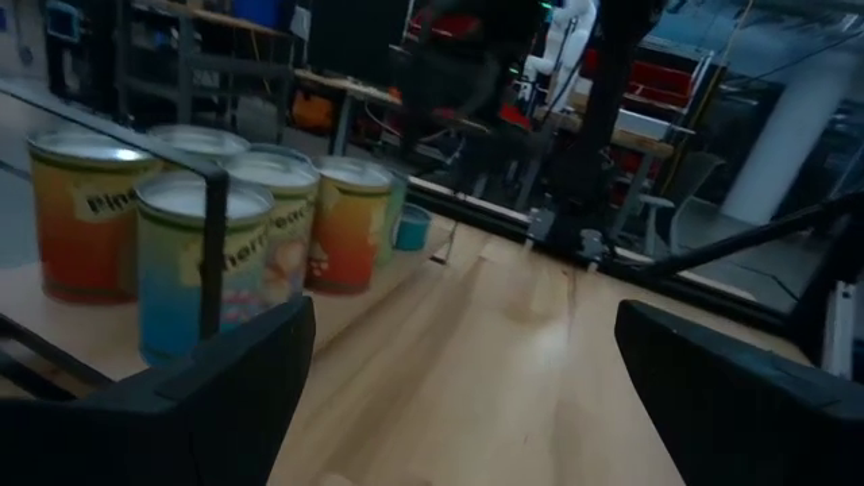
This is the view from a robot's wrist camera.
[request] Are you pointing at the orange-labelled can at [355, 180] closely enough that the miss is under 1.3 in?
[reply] No
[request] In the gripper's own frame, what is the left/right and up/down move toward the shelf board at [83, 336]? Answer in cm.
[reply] Left: 21.8 cm / down: 8.1 cm
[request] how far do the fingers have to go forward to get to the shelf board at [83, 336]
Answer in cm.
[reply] About 12.4 cm
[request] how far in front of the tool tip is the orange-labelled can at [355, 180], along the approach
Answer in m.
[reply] About 0.241 m
